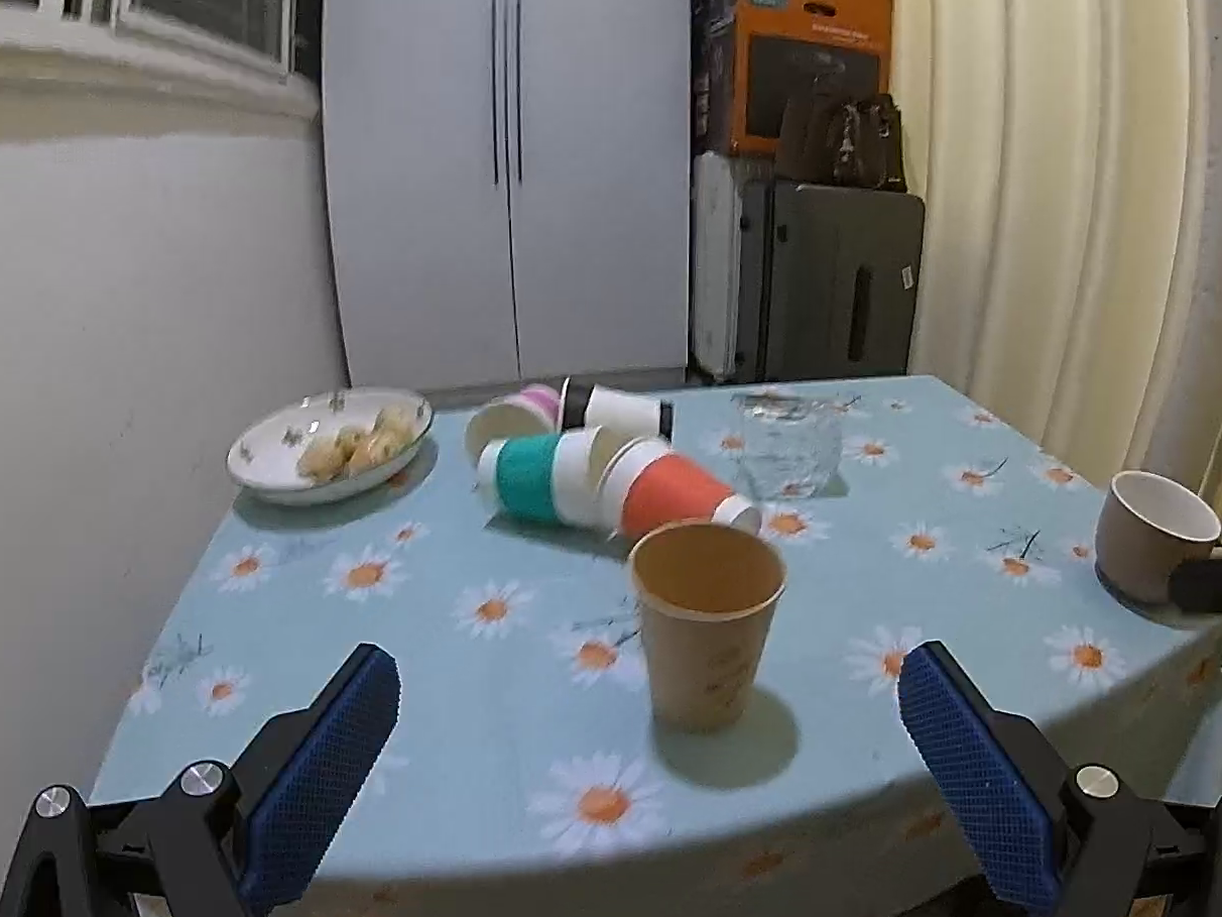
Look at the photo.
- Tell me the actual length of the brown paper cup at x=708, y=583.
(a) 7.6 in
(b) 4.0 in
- b
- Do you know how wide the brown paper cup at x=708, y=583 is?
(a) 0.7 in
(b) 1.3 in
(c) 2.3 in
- c
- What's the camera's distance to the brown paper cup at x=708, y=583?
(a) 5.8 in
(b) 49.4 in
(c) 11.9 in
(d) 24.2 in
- c
